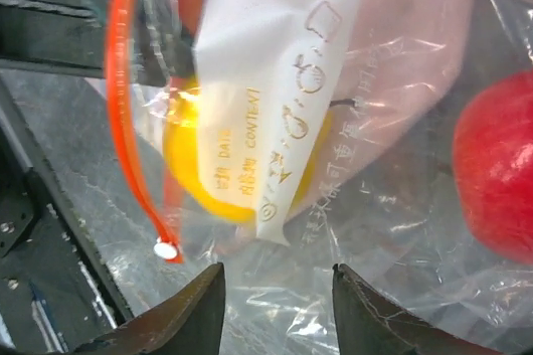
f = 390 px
If a cloth were dragged sideways across the view toward the right, which would be the final one it met, the red fake fruit seen at (529, 138) or the yellow fruit seen at (180, 140)?
=> the red fake fruit
From the viewpoint of someone facing the lens, which side is the red fake fruit seen at (529, 138) on when compared to the yellow fruit seen at (180, 140), left or right?
=> left
